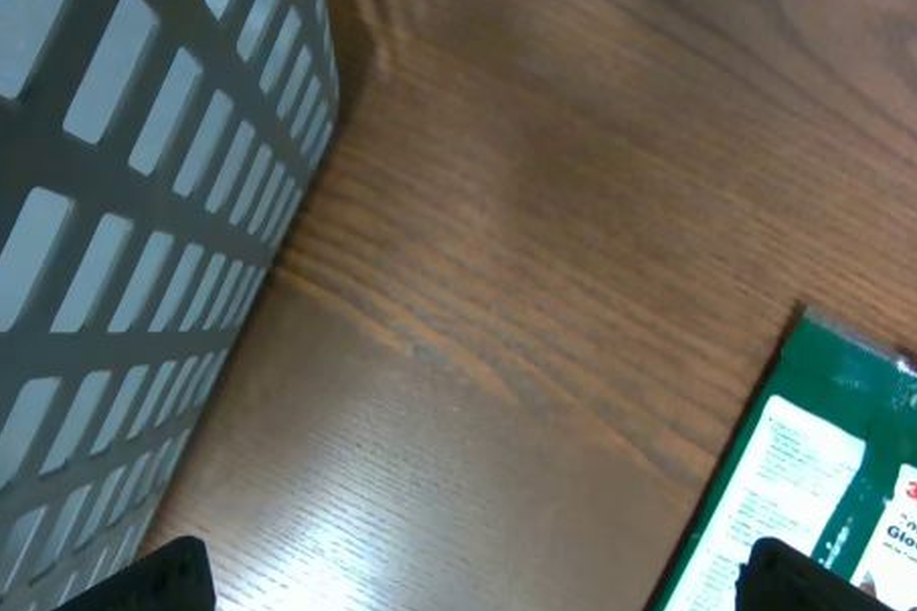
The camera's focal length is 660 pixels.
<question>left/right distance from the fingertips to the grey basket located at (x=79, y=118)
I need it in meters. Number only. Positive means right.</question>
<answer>-0.066</answer>
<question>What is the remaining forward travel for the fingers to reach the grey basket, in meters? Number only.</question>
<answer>0.043</answer>
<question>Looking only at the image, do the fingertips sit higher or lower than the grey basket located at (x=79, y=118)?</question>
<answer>lower</answer>
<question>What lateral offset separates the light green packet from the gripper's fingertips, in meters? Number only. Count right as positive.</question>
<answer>0.195</answer>
